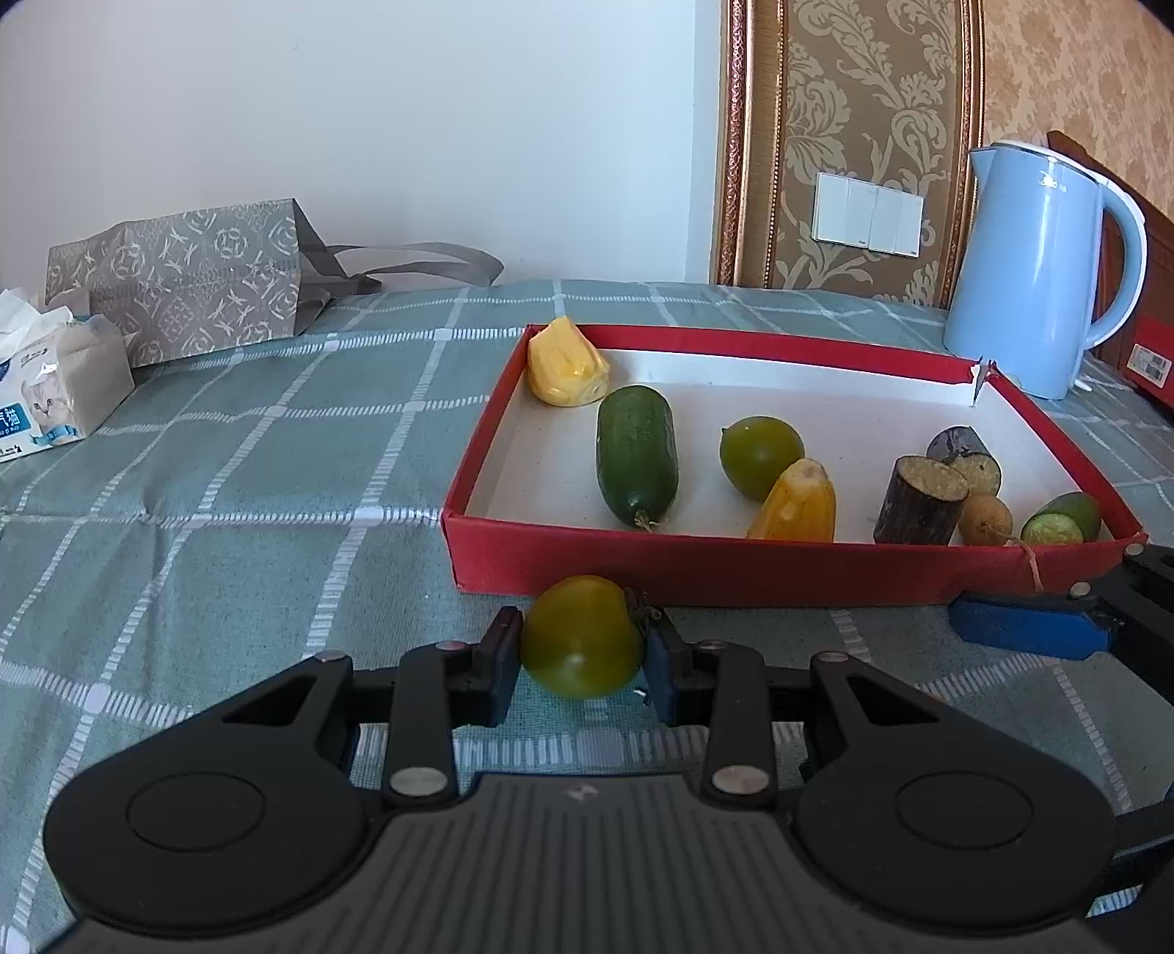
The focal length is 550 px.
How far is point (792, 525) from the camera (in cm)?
16.5
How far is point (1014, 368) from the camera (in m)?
0.377
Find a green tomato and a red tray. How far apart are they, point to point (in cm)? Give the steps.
Green tomato: pixel (584, 635), depth: about 13.2 cm
Red tray: pixel (734, 569), depth: about 16.7 cm
Offset across the image: about 4.8 cm
Depth offset = 16.7 - 13.2 = 3.5 cm
Straight-line distance = sqrt(offset across the image^2 + depth offset^2) = sqrt(4.8^2 + 3.5^2) = 5.9 cm
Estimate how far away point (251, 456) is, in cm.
25.6
